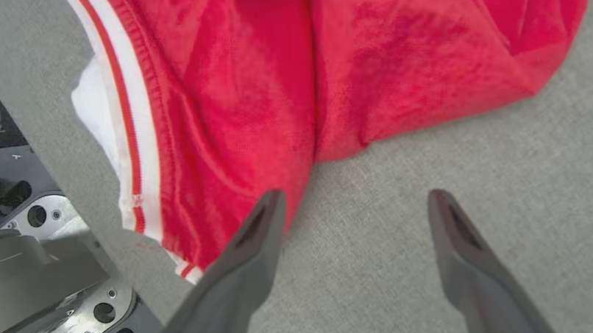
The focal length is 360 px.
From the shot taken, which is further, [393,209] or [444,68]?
[393,209]

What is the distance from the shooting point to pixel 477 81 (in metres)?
0.146

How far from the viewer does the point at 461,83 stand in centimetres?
14.8

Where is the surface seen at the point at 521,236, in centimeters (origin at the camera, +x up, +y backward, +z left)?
(-3.7, -17.5, -12.0)

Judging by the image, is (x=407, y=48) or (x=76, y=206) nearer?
(x=407, y=48)

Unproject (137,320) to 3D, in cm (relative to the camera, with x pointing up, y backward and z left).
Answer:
(-19.5, -47.6, 19.9)

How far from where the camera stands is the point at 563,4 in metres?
0.156

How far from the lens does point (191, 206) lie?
0.173 metres

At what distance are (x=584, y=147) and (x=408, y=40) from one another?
0.377ft

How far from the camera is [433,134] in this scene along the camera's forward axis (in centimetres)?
18.3

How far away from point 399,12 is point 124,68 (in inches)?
4.77

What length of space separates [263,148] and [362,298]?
3.96 inches

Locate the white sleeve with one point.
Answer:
(91, 95)

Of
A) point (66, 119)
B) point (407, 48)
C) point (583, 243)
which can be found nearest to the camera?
point (407, 48)

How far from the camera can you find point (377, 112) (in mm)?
166

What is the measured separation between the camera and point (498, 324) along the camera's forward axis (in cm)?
6.3

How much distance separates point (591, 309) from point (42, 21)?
0.360 m

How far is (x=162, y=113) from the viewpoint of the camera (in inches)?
6.70
